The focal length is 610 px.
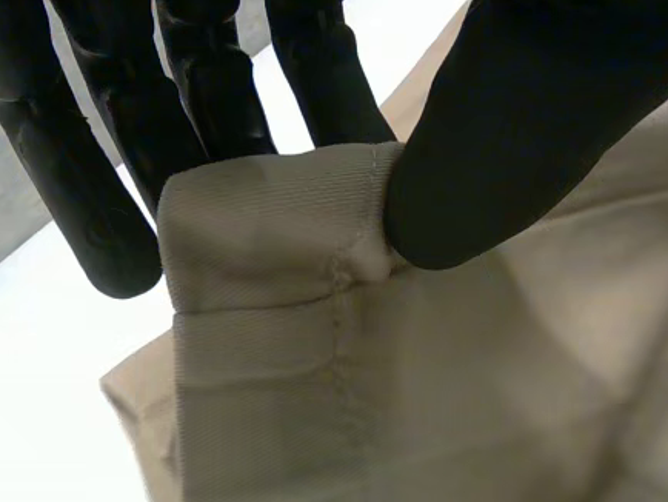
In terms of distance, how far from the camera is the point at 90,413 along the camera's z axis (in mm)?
295

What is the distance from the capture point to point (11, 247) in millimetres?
601

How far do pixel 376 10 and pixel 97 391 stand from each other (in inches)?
18.81

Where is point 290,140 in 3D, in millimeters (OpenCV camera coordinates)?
(-35, -85, 476)

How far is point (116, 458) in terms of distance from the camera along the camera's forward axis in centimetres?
25.8

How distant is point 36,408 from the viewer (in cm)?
32.5

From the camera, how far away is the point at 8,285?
521mm

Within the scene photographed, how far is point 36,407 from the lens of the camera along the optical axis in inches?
12.87

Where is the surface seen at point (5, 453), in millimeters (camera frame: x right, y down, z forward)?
(-176, 108, 303)

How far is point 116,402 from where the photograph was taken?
0.287 metres

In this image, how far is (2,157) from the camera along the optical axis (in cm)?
58.2

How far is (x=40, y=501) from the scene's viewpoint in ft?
0.846

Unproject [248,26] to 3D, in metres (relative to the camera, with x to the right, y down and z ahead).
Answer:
(-0.100, -0.259, 0.707)
